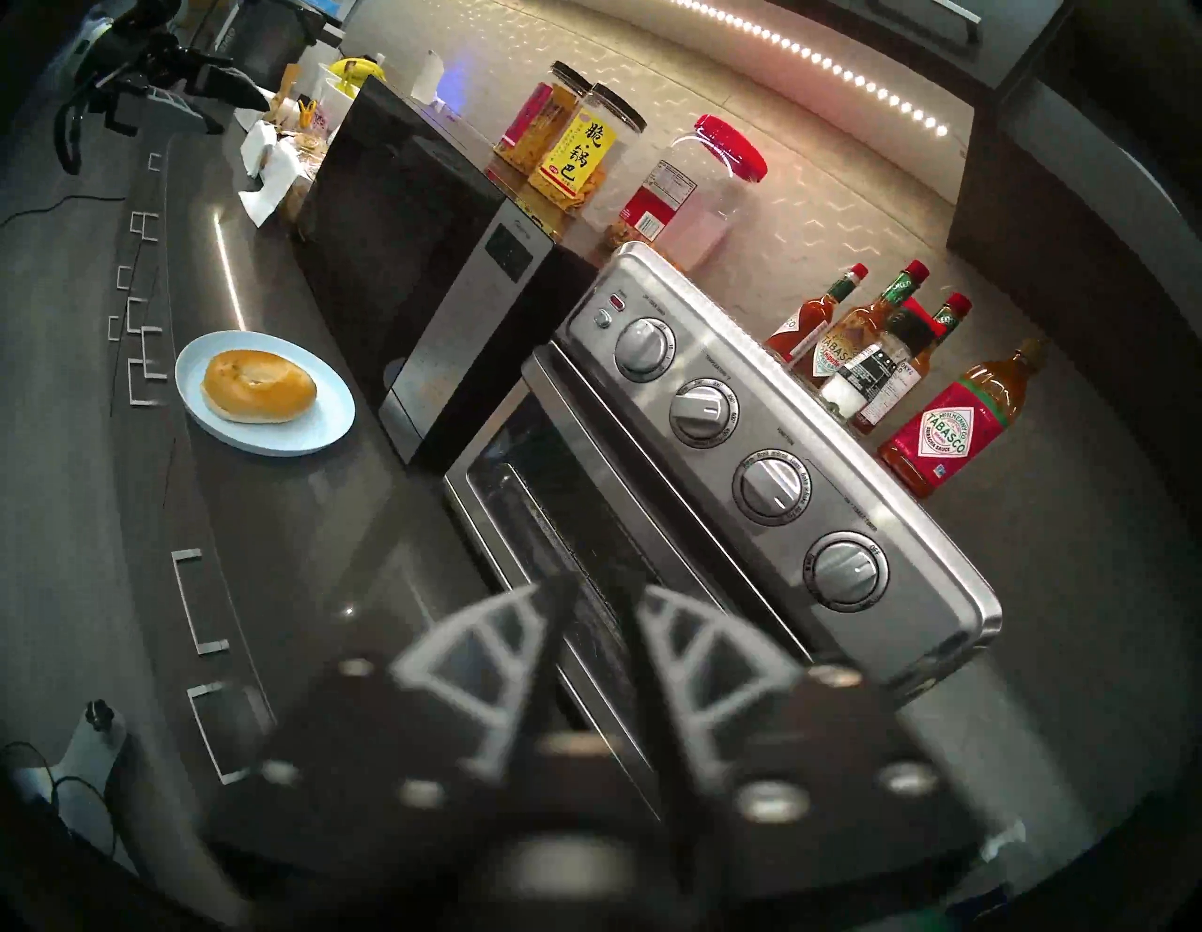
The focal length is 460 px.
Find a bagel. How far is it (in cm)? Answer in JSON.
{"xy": [252, 386], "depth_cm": 40.0}
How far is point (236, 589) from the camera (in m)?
0.308
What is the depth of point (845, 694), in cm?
7.1
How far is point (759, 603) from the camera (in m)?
0.295
